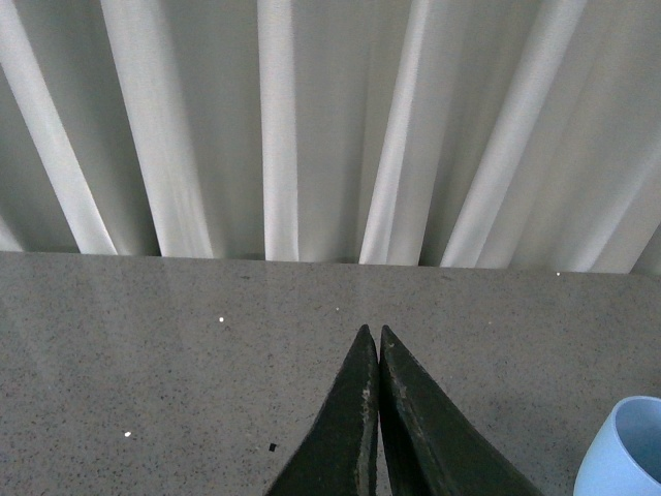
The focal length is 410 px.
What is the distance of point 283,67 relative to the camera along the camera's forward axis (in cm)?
42.4

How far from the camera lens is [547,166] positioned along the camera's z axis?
51.1cm

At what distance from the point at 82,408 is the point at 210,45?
0.394 metres

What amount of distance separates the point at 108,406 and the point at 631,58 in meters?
0.651

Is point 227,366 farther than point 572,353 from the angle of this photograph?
No

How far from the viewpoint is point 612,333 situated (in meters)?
0.499

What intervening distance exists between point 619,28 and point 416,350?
0.400m

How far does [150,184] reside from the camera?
0.525 meters

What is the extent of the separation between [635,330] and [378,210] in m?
0.350

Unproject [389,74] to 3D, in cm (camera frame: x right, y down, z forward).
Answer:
(6.6, -19.9, 45.5)

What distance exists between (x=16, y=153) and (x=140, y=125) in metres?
0.210

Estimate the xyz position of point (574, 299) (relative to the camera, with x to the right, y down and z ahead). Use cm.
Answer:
(32.9, 6.0, 55.0)

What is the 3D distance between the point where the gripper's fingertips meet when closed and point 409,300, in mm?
447

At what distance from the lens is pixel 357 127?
0.499 metres

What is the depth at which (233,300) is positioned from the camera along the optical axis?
527 millimetres

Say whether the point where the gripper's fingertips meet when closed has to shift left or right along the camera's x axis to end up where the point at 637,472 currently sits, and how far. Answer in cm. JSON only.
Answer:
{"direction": "right", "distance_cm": 18.3}

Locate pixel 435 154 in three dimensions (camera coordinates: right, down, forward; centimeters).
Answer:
(12.4, -11.8, 48.8)

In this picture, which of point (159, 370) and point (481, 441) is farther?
point (159, 370)

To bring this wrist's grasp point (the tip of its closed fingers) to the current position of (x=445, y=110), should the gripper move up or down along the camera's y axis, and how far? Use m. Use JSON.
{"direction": "up", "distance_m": 0.180}

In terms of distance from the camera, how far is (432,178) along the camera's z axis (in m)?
0.509

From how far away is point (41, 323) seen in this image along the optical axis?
482mm

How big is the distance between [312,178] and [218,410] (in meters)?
0.287

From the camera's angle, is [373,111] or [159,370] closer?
[159,370]

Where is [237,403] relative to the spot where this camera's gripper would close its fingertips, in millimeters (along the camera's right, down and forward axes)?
(-100, 124, 298)

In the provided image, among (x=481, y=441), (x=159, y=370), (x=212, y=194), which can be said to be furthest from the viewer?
(x=212, y=194)

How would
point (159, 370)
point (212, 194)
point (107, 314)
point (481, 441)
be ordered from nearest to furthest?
1. point (481, 441)
2. point (159, 370)
3. point (107, 314)
4. point (212, 194)

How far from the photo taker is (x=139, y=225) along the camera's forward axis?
1.950 ft
